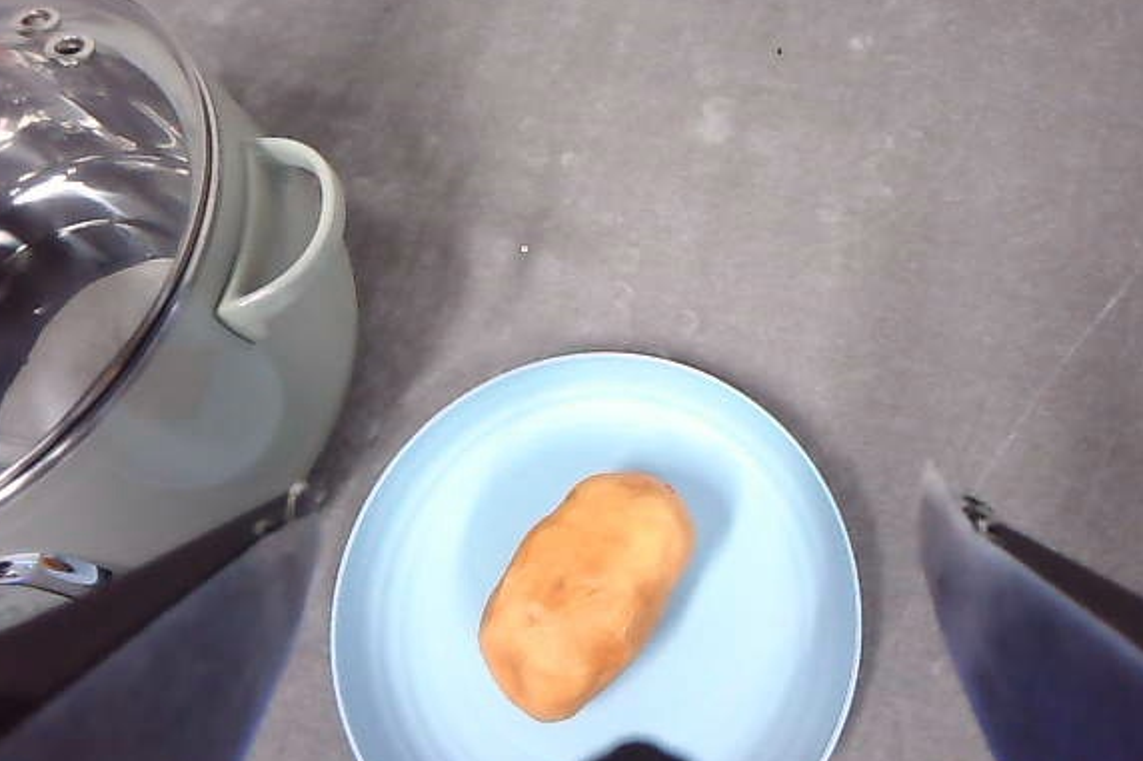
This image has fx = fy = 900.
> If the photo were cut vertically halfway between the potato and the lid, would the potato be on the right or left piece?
right
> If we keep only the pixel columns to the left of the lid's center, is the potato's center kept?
no
